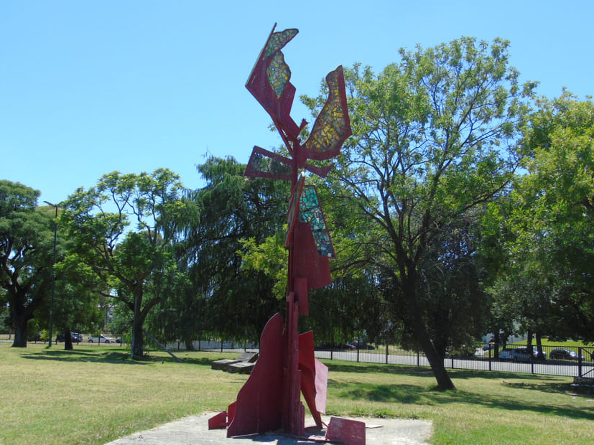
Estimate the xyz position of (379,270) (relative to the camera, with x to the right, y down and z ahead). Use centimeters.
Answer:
(355, 206, 2466)

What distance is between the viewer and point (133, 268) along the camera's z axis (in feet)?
91.0

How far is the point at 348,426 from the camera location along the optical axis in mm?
7582

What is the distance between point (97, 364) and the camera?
75.6 ft

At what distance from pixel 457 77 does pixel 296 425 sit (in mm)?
15329

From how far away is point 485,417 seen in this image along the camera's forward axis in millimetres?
11040

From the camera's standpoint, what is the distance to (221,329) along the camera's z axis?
2893 cm

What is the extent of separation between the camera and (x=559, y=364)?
119 feet

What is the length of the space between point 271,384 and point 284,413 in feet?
1.60

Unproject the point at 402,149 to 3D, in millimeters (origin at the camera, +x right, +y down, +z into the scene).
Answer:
(3438, -2367, 18826)

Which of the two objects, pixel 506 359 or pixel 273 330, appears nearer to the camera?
pixel 273 330

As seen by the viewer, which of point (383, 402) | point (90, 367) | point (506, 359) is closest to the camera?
point (383, 402)

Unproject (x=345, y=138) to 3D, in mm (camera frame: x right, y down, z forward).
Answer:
(763, -1315, 9042)

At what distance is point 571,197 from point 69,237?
23528mm

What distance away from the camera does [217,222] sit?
3060 cm

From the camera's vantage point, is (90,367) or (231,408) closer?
(231,408)

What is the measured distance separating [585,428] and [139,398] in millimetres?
8764

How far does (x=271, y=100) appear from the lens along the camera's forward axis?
8.94 metres

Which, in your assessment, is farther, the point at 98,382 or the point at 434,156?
the point at 434,156

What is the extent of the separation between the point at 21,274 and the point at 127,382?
26.2 m

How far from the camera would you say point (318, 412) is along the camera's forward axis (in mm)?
8804

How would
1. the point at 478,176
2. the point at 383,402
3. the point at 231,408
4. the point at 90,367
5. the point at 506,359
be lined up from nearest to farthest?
1. the point at 231,408
2. the point at 383,402
3. the point at 478,176
4. the point at 90,367
5. the point at 506,359

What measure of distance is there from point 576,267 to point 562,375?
2037cm
